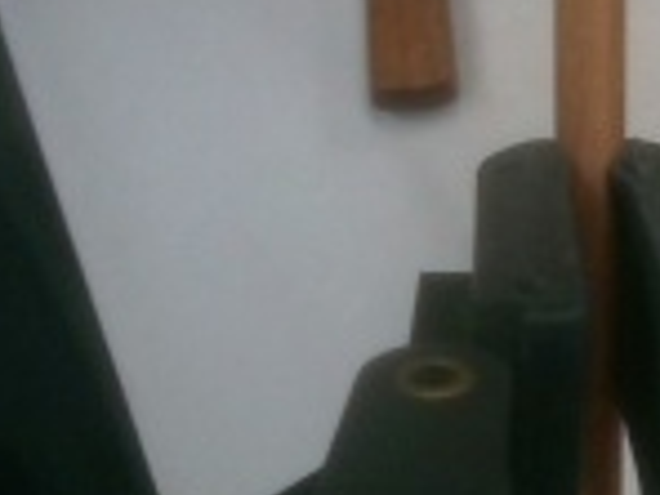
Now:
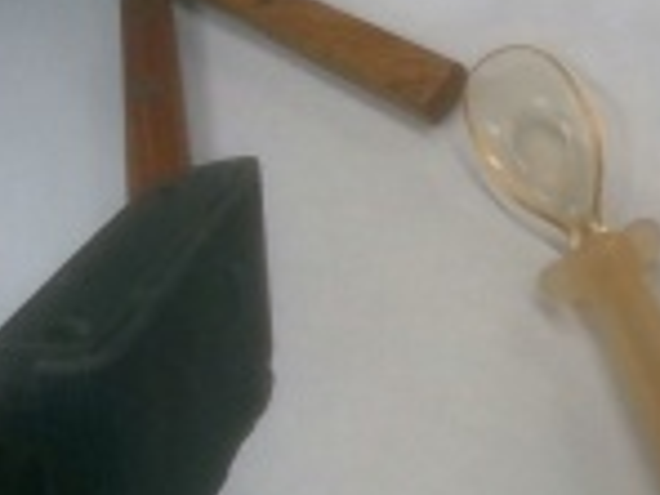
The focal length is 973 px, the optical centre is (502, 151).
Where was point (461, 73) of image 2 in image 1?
out of view
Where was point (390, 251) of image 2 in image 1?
out of view
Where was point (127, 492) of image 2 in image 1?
on the gripper
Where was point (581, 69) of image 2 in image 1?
out of view
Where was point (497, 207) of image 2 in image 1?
out of view
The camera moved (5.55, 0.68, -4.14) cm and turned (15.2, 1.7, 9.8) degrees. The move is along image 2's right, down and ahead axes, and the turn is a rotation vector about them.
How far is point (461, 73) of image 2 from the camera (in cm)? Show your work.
Same point in image 1: out of view, so can't triangulate
Depth: about 23.3 cm
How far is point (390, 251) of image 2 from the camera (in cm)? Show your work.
Same point in image 1: out of view, so can't triangulate
Depth: about 21.8 cm
